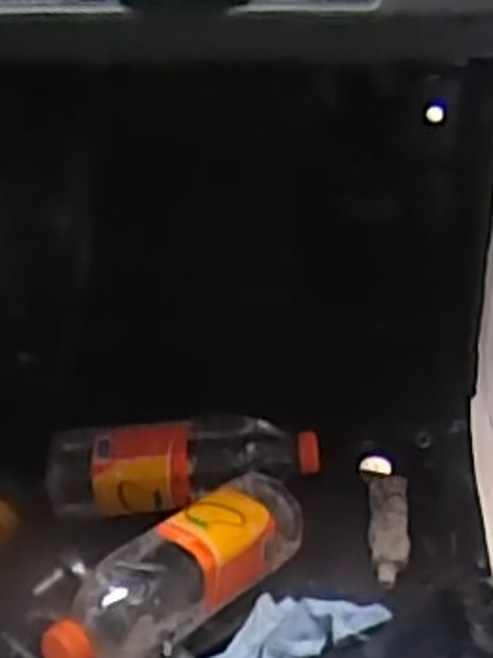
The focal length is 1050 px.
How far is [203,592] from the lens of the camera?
0.85 m

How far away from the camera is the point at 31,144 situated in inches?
36.45

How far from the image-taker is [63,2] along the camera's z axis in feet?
1.77

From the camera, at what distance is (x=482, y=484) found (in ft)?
3.35

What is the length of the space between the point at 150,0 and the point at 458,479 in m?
0.61

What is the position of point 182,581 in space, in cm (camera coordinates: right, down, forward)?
(-5.1, 20.2, 85.1)

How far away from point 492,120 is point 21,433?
0.51 meters

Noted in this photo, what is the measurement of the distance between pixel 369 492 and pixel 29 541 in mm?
307

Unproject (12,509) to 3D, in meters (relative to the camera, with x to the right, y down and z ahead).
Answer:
(-0.207, 0.159, 0.942)

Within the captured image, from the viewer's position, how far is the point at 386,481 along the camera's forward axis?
0.97 m

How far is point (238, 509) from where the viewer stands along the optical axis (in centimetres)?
87.3

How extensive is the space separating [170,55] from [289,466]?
49.3 centimetres

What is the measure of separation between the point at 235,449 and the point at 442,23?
0.53 m

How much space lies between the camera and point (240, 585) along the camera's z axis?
861mm

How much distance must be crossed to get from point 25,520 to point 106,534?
0.07m

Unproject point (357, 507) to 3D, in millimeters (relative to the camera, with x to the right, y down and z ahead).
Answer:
(106, 168, 995)

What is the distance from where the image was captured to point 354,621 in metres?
0.71

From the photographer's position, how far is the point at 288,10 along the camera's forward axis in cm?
53.3
